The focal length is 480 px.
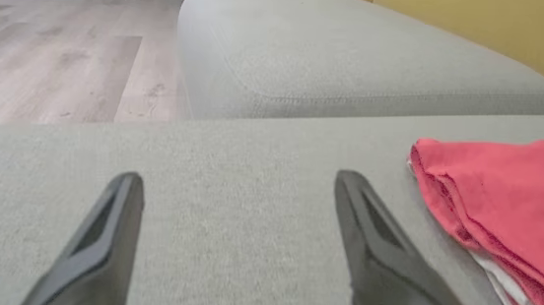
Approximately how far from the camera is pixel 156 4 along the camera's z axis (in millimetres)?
3248

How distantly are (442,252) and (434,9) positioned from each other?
3.783 ft

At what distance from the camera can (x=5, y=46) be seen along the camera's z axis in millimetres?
2035

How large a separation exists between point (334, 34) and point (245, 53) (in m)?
0.178

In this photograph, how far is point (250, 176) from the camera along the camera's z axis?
349 millimetres

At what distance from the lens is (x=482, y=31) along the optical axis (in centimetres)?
108.8

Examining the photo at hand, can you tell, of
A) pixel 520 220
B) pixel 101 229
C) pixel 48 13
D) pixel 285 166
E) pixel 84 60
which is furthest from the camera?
pixel 48 13

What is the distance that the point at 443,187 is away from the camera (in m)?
0.306

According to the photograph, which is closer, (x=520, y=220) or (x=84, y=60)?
(x=520, y=220)

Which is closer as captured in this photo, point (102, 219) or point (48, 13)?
point (102, 219)

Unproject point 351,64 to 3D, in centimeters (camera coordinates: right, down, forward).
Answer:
(12.1, -13.7, 75.0)

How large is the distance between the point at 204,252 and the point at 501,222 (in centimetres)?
16.3

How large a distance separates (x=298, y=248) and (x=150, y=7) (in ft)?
10.197

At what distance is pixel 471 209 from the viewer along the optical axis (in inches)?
10.95

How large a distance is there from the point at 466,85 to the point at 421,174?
471 millimetres

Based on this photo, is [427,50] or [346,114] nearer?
[346,114]

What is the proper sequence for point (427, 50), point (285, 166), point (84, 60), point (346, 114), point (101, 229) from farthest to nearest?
point (84, 60), point (427, 50), point (346, 114), point (285, 166), point (101, 229)

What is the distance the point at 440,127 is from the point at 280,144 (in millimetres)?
172

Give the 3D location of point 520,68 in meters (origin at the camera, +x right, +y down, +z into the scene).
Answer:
(0.424, -0.145, 0.846)

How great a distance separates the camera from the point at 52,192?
0.316 m

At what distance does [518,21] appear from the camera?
0.975 metres

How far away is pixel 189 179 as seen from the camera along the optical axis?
13.43 inches

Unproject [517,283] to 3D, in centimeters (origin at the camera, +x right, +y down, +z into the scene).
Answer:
(11.9, 6.4, 24.0)
